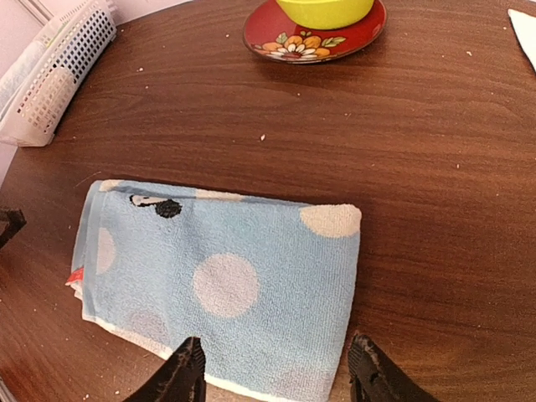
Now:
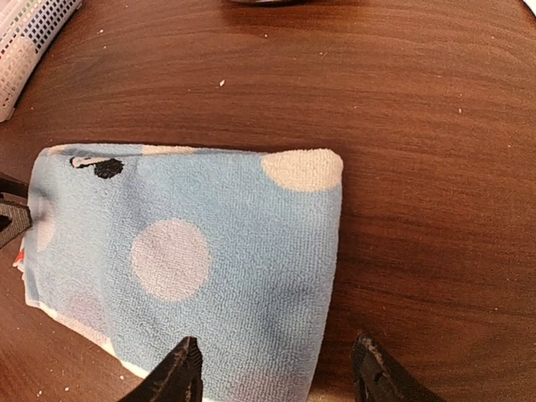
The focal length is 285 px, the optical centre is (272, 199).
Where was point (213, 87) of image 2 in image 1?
[255, 141]
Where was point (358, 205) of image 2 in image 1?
[373, 245]
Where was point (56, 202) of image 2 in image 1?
[117, 233]
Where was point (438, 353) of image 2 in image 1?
[431, 359]
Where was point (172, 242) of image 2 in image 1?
[228, 272]
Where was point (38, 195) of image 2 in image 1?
[97, 225]
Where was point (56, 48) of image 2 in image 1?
[93, 79]
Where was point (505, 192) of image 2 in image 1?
[491, 233]
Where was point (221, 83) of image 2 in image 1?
[262, 137]
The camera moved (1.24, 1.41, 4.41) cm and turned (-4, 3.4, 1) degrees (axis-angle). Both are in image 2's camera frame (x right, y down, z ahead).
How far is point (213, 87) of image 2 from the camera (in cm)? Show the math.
Match in image 1: (255, 141)
Lens distortion: too large to triangulate
Depth ~ 19.0 cm
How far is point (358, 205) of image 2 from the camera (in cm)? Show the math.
Match in image 1: (373, 245)
Lens distortion: too large to triangulate
Depth ~ 14.1 cm
